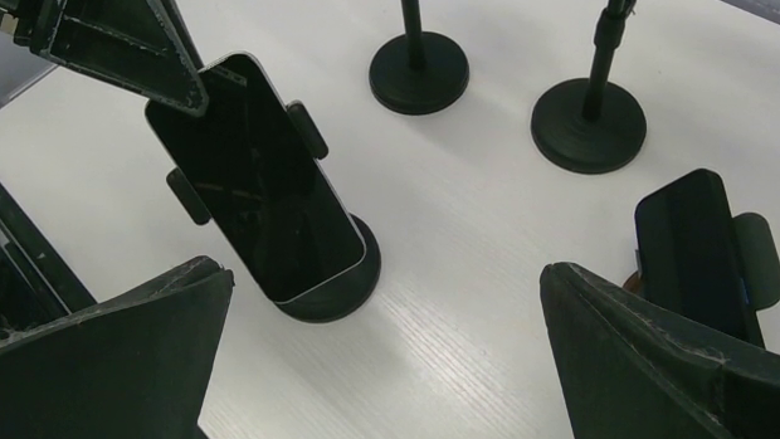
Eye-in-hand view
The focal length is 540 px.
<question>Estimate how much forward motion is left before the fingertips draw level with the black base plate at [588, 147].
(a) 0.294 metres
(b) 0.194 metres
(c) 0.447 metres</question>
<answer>a</answer>
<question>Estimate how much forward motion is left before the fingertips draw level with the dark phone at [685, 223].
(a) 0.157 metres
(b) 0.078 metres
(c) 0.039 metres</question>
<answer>a</answer>
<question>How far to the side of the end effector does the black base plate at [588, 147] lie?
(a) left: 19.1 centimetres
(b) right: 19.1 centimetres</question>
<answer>b</answer>
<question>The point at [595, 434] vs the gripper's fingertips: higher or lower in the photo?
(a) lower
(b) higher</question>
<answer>a</answer>
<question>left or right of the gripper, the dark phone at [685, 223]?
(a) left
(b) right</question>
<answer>b</answer>
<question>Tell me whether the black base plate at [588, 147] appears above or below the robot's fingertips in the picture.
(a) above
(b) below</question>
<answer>a</answer>
